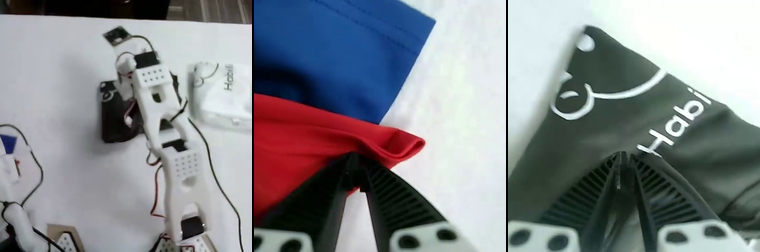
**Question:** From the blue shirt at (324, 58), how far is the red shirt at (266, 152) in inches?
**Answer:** 2.2

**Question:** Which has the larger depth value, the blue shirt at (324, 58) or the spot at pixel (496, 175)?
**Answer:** spot at pixel (496, 175)

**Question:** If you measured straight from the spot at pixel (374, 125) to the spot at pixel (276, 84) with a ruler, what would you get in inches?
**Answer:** 2.1

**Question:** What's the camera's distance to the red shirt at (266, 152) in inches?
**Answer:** 4.7

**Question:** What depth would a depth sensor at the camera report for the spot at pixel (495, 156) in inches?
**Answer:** 5.3

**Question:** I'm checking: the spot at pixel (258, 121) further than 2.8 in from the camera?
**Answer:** yes

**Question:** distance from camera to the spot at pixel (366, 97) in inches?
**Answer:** 4.7

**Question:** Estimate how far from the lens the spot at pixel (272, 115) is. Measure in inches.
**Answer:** 4.5

